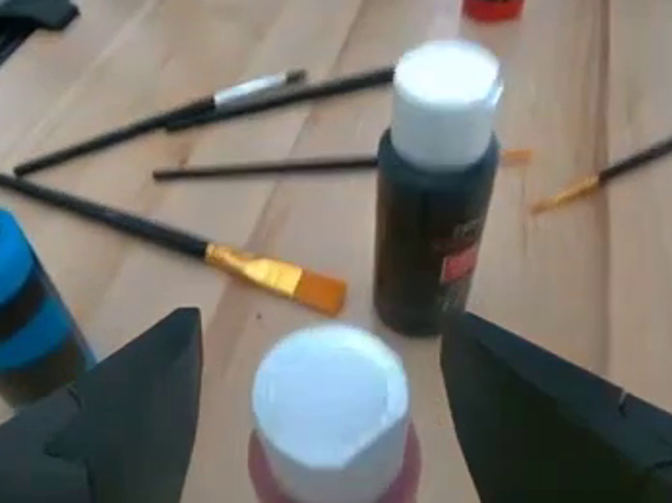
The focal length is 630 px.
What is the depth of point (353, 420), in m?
0.102
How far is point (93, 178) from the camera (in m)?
0.299
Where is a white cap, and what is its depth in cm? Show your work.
Position in the image: (332, 382)
Edge pixels: (254, 417), (407, 417)
Size in pixels = 407 - 254 = 153 px
Real size ≈ 2.5 cm
Distance = focal length · real size / size in pixels = 630 · 2.5 / 153 = 10.3 cm
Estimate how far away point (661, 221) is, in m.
0.246
